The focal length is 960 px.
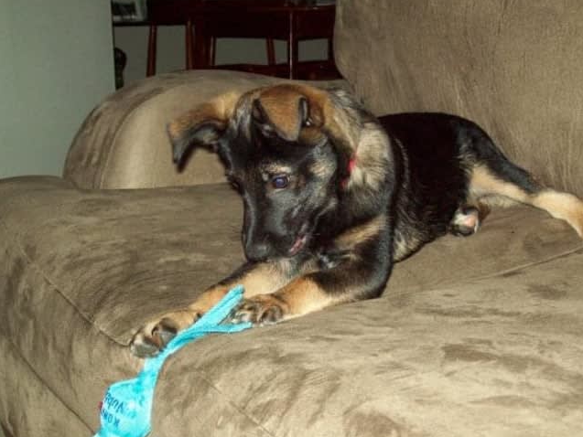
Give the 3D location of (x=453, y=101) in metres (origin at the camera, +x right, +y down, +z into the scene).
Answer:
(0.46, -0.33, 2.72)

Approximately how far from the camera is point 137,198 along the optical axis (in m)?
2.47

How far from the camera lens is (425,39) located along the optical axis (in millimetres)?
2739

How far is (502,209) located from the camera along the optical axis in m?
2.60

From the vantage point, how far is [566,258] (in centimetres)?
195

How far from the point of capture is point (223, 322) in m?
1.83

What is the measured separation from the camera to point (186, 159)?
2717mm

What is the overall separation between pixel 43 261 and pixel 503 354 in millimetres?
1120

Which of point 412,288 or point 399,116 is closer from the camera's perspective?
point 412,288

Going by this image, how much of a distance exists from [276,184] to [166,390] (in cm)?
66

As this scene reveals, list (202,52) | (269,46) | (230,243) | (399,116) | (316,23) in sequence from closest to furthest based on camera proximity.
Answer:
(230,243) → (399,116) → (316,23) → (202,52) → (269,46)

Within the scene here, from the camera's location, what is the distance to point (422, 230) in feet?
7.92

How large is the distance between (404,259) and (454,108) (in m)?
0.66

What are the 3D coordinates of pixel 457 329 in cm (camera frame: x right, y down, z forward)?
(26, 17, 151)

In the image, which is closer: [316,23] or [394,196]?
[394,196]

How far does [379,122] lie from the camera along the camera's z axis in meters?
2.37

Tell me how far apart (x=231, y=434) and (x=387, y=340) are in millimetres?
294

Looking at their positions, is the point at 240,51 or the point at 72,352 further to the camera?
the point at 240,51

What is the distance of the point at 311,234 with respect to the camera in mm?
2171

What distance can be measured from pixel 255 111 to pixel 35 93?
233cm

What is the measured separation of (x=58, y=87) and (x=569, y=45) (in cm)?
246

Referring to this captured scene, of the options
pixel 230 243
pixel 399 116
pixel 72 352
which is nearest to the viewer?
pixel 72 352

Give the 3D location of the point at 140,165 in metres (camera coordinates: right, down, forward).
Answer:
(-0.41, -0.15, 2.63)
